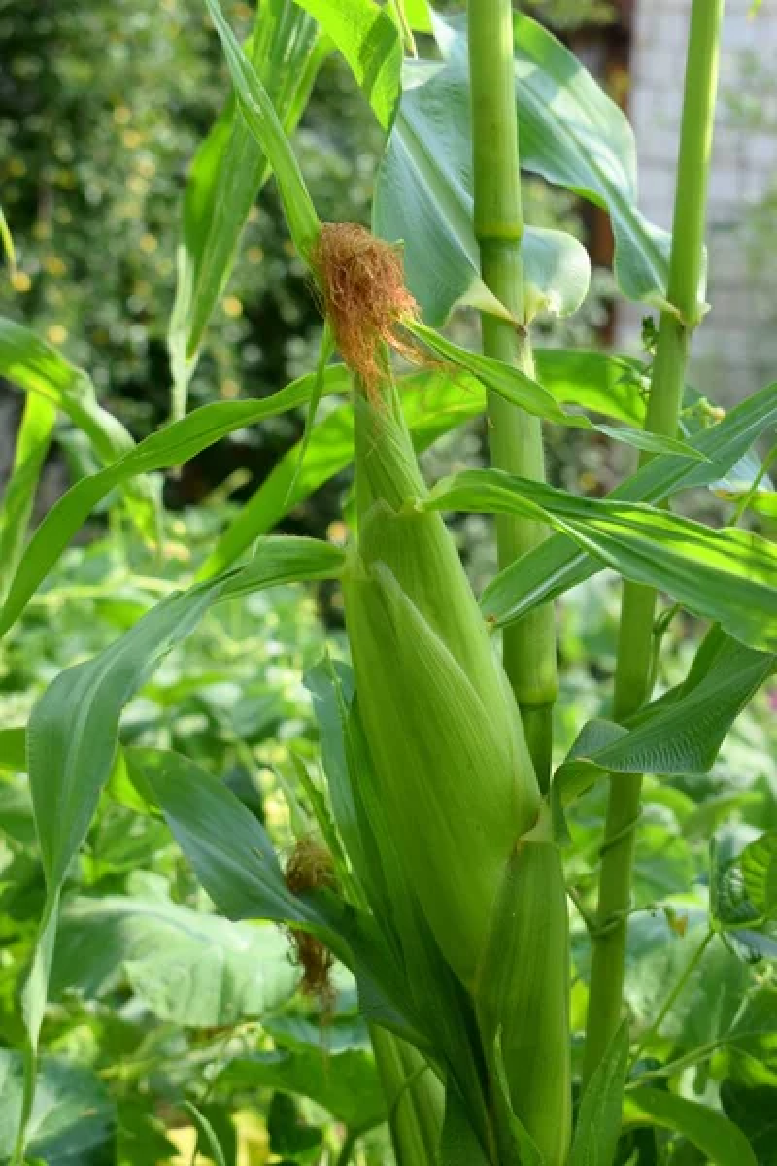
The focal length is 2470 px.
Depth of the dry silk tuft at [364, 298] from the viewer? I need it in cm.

The dry silk tuft at [364, 298] has a depth from the camera of 88.9 centimeters.

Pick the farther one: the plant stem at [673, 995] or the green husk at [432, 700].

Of the plant stem at [673, 995] and the green husk at [432, 700], the camera is farther from the plant stem.

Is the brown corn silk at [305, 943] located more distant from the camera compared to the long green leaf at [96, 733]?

Yes.

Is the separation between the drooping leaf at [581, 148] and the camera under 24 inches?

No.

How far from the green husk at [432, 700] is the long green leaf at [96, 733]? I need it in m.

The real-world distance between the long green leaf at [96, 733] and the green husk at [432, 700] is approximately 0.119 meters.

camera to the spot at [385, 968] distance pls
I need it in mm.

From the lens, the spot at [385, 968] is about 962 millimeters away.

